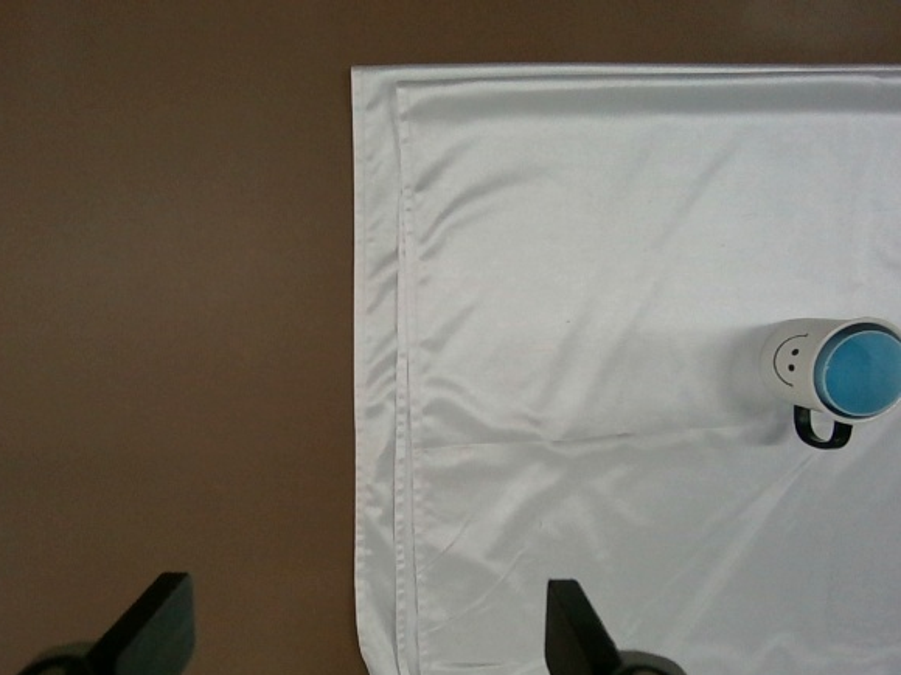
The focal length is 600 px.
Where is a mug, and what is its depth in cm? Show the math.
Pixel: (836, 368)
Endpoints: (830, 320), (830, 449)
Span in pixels = 449 - 320 = 129 px
Real span ≈ 12.3 cm
Distance from the camera = focal length · real span / span in pixels = 600 · 12.3 / 129 = 57.2 cm
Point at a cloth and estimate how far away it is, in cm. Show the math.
Pixel: (584, 239)
Endpoints: (626, 69), (626, 647)
Span in pixels = 647 - 69 = 578 px
Real span ≈ 59.7 cm
Distance from the camera = focal length · real span / span in pixels = 600 · 59.7 / 578 = 62.0 cm
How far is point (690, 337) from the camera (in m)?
0.608
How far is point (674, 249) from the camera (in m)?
0.595
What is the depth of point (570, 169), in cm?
58.4
